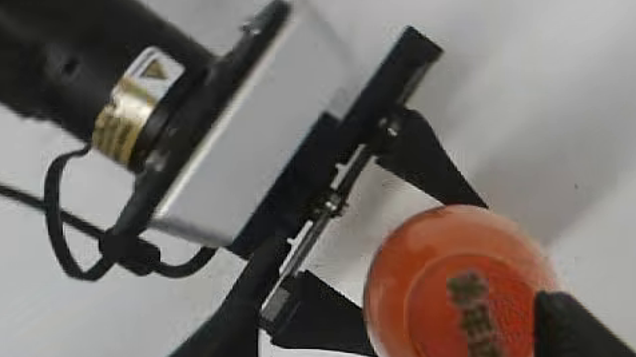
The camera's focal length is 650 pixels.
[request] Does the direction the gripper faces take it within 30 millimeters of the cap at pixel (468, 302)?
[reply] yes
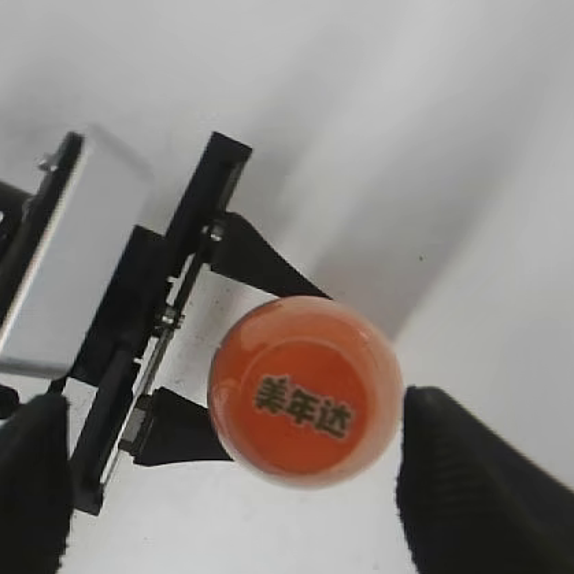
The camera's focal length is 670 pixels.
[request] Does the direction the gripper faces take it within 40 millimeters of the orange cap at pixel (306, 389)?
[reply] yes
